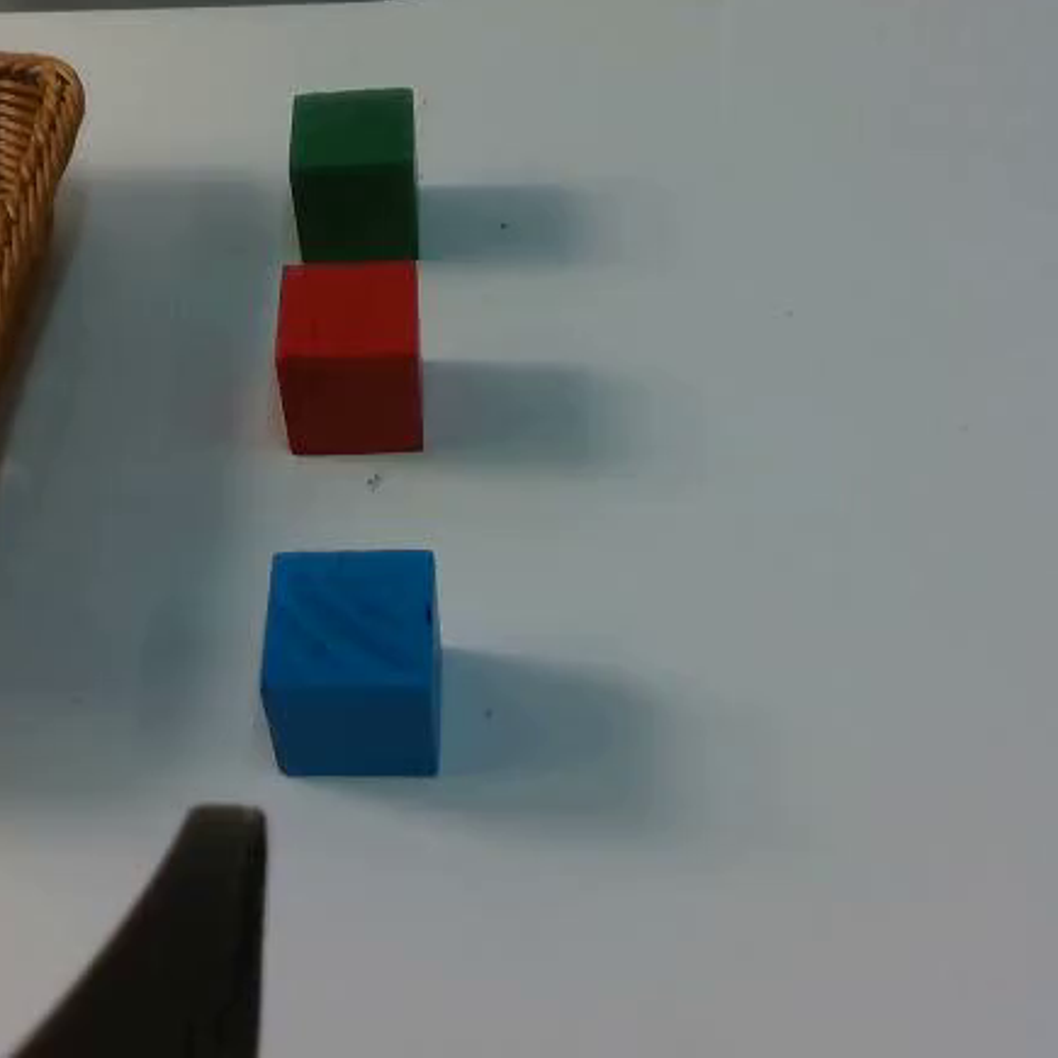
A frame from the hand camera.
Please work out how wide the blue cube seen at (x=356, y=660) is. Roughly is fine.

5 cm

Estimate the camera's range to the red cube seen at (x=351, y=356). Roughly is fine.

50 cm

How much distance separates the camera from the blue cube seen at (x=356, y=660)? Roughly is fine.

42 cm

